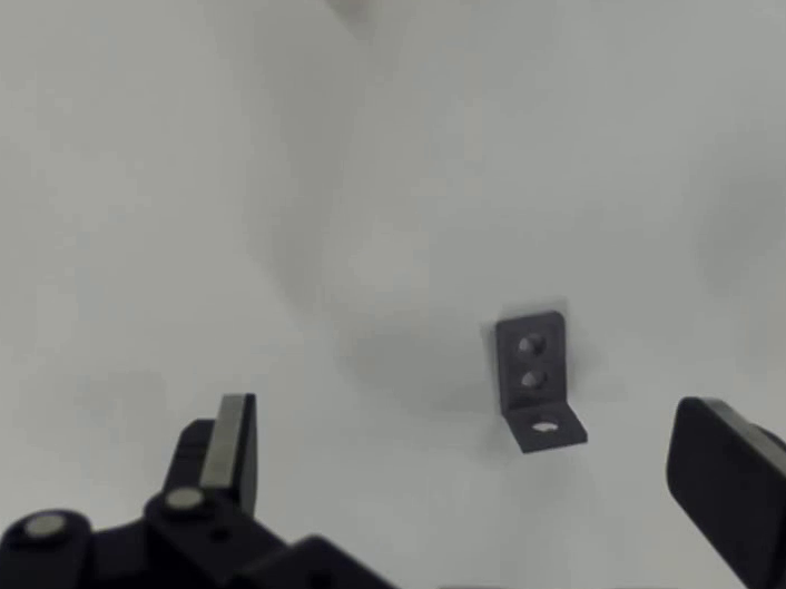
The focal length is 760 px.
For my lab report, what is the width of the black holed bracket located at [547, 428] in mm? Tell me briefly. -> Around 16 millimeters across.
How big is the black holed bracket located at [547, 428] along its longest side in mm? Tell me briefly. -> I make the black holed bracket located at [547, 428] about 31 millimeters.
